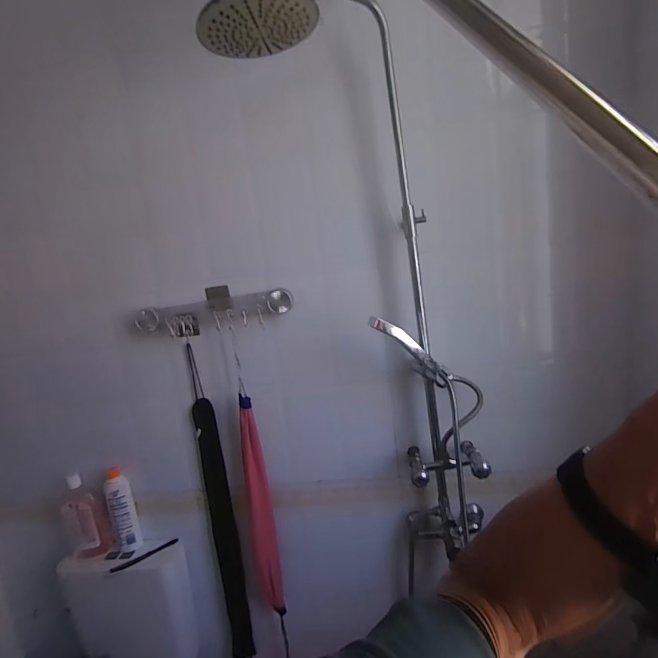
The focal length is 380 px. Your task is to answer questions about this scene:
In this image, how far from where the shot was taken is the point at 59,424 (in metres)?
1.327

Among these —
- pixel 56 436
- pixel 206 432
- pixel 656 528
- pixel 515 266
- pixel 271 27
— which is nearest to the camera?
pixel 656 528

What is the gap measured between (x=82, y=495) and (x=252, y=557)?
0.514m

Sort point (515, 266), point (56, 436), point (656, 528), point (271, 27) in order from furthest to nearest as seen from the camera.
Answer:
1. point (56, 436)
2. point (515, 266)
3. point (271, 27)
4. point (656, 528)

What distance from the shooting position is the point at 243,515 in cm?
109.0

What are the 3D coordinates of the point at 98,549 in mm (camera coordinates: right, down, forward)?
(-653, 625, 1088)

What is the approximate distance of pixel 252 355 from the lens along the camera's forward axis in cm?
99.5

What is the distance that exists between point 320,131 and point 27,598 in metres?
1.587

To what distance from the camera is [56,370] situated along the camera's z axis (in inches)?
49.27

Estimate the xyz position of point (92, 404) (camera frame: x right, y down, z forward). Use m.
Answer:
(-0.792, 0.252, 1.287)

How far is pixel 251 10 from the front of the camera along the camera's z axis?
558 mm

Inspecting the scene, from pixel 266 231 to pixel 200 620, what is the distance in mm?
1155

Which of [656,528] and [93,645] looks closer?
[656,528]

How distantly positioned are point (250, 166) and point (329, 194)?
210 millimetres

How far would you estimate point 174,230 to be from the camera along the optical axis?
101.5 cm

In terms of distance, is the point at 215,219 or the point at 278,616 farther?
the point at 278,616

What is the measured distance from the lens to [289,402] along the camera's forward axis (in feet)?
3.377

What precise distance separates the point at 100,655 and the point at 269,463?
2.567 ft

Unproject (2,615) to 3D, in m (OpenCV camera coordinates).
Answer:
(-0.952, 0.836, 1.120)

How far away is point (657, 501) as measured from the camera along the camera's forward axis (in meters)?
0.220

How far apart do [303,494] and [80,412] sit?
0.830m

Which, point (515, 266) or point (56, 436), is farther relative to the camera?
point (56, 436)

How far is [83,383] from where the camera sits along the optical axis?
1.293 m
